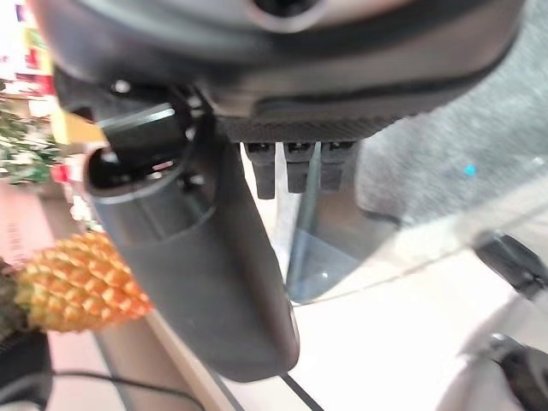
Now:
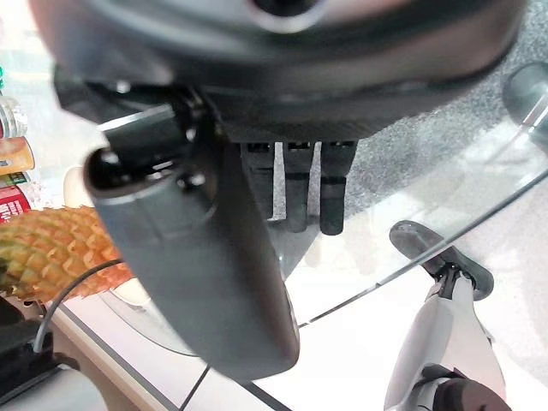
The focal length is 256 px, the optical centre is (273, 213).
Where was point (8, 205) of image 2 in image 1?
hidden
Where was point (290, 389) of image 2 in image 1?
[331, 390]
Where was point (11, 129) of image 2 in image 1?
hidden
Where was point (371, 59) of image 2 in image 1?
on the gripper
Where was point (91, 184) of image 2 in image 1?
on the gripper
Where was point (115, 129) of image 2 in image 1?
on the gripper
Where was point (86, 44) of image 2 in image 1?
on the gripper
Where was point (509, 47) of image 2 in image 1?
on the gripper
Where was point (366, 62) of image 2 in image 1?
on the gripper
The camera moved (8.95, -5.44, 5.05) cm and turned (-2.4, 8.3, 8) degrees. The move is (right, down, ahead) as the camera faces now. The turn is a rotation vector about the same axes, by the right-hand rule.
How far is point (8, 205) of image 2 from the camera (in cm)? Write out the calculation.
Same point in image 1: hidden, so can't triangulate
Depth by eye: about 41.4 cm
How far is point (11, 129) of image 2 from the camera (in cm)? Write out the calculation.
Same point in image 1: hidden, so can't triangulate
Depth by eye: about 39.2 cm
